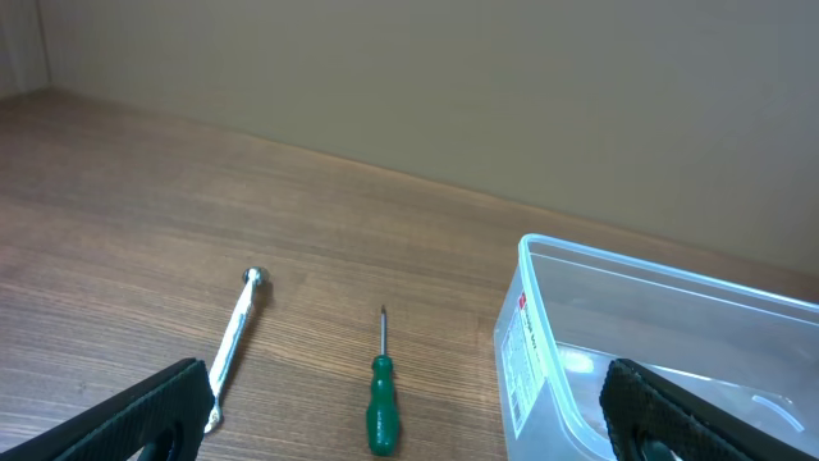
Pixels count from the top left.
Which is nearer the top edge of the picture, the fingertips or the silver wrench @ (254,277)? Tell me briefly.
The silver wrench @ (254,277) is nearer the top of the picture than the fingertips.
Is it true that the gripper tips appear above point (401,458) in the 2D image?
Yes.
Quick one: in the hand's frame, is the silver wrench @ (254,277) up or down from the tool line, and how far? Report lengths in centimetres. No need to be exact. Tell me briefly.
It's 11 cm down in the gripper's frame.
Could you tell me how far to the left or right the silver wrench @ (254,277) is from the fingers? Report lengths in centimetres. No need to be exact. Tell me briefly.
13 cm left or so.
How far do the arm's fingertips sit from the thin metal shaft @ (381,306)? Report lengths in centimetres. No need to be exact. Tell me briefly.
About 27 cm straight-line.
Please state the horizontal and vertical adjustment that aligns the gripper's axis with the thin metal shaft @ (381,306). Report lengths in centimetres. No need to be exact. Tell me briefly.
It's 3 cm left and 15 cm down.
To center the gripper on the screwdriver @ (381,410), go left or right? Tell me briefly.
Should be left.
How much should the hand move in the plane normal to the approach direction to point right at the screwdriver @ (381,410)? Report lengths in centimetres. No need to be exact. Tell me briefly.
Move 2 cm left and 14 cm down.
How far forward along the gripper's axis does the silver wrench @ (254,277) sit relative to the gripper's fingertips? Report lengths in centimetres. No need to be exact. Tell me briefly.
That'd be 21 cm.
